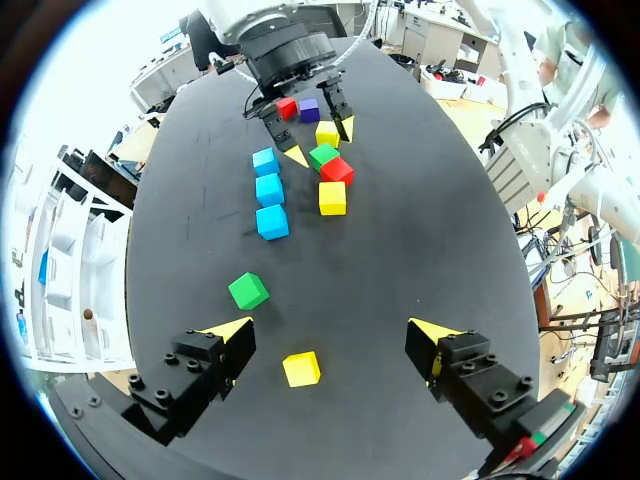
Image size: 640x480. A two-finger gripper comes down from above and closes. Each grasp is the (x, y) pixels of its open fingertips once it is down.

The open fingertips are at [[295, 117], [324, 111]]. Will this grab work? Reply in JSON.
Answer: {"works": true}

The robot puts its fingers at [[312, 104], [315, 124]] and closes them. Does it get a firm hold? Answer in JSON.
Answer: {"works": true}

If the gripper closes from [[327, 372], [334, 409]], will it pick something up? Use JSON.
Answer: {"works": false, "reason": "finger_hits_object"}

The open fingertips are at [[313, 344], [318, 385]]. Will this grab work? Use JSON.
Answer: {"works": true}

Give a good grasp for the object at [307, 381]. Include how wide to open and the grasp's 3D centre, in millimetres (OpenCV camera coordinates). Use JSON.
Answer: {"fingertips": [[282, 370], [326, 361]], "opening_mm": 52, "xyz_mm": [-28, 134, 204]}

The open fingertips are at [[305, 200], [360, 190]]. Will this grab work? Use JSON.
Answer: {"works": true}

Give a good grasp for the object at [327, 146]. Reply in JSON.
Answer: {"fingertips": [[314, 184], [359, 176]]}

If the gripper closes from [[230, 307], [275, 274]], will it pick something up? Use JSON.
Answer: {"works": true}

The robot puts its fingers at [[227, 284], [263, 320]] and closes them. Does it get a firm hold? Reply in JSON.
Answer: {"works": true}

